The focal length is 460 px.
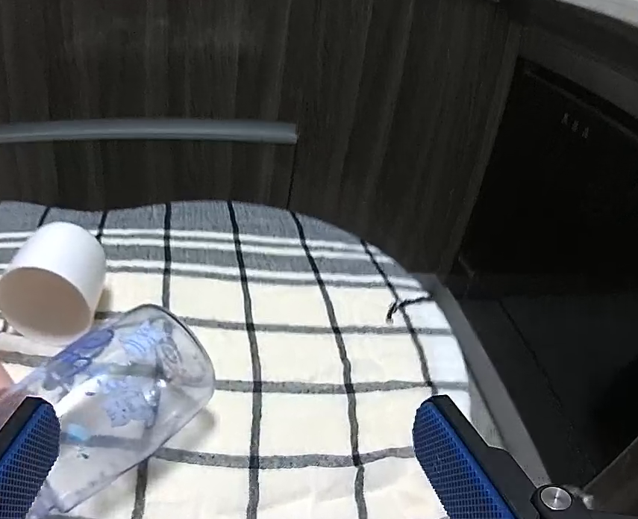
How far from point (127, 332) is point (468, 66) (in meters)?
0.829

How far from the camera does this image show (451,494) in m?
0.091

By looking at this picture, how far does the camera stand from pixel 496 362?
0.892 m

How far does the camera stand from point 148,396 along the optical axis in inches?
7.59

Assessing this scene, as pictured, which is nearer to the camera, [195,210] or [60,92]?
[195,210]

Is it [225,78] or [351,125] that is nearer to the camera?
[225,78]

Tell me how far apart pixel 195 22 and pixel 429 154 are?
0.521m

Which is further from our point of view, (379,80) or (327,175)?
(327,175)

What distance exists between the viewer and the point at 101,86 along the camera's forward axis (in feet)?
2.255

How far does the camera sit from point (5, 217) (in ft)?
1.220

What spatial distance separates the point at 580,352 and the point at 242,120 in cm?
70.9

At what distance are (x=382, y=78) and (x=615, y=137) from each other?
0.427m

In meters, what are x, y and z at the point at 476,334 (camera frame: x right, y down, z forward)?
(0.352, 0.161, 0.966)

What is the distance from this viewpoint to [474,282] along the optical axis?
985 mm

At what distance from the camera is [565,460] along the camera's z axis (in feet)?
2.134

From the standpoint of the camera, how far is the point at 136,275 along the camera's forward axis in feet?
1.119

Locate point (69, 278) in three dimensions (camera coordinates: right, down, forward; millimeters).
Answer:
(-147, 11, 243)
